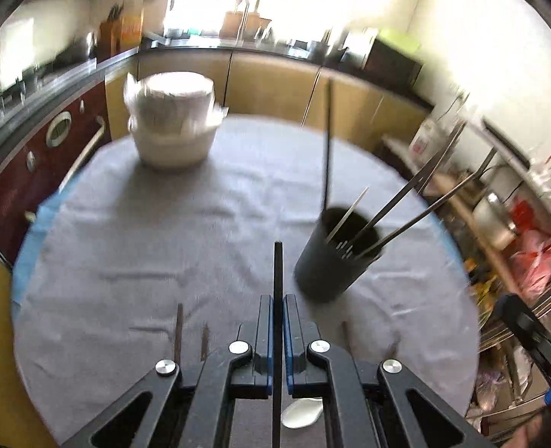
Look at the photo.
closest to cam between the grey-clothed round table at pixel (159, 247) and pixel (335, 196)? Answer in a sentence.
Comparing how far the grey-clothed round table at pixel (159, 247) and pixel (335, 196) are from the camera, the nearer is the grey-clothed round table at pixel (159, 247).
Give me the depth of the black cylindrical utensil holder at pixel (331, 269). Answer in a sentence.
The distance between the lens and the black cylindrical utensil holder at pixel (331, 269) is 24.8 centimetres.
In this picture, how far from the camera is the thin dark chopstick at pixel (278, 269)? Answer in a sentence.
From where the picture was taken, the thin dark chopstick at pixel (278, 269) is about 12.0 centimetres away.
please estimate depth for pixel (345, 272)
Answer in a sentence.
Seen from the camera, pixel (345, 272) lies at a depth of 24.6 centimetres.
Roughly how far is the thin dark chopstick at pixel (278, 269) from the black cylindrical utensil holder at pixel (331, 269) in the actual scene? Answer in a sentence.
The real-world distance between the thin dark chopstick at pixel (278, 269) and the black cylindrical utensil holder at pixel (331, 269) is approximately 14.4 centimetres.
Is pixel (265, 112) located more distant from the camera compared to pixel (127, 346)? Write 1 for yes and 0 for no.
1
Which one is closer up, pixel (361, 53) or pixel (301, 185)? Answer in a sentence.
For pixel (361, 53) versus pixel (301, 185), closer to the camera is pixel (301, 185).
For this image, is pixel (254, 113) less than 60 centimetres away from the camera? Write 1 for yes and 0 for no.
0
